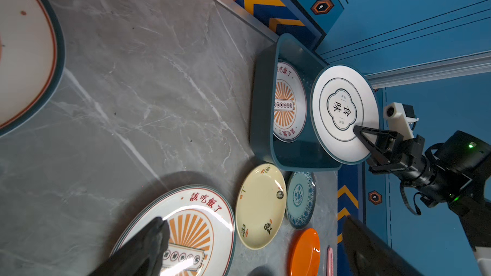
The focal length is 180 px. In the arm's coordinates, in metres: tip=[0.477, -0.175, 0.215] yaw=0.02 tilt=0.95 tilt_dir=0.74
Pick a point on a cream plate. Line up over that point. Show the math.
Cream plate: at (262, 197)
Spot straight below the gripper: (137, 178)
Offset right in the image ≈ 0.234 m
Offset up in the image ≈ -0.068 m
Image right, in the arm's axes = (cos(yaw), sin(yaw)) = (cos(0.02), sin(0.02)) = (1.000, 0.020)
Image up, in the arm's axes = (-sin(yaw), cos(yaw)) = (-0.020, 1.000)
Move = offset right · image right + offset up · image up = 0.234 · (1.000, 0.020) + (-0.068) · (-0.020, 1.000) = (0.235, -0.063) m
Target = tip + move = (0.477, -0.175) + (0.235, -0.063) = (0.712, -0.238) m
Length of the move = √(0.235² + (-0.063)²) = 0.243 m
Lined up already (within 0.02 m)? 0.243 ≥ 0.02, so no
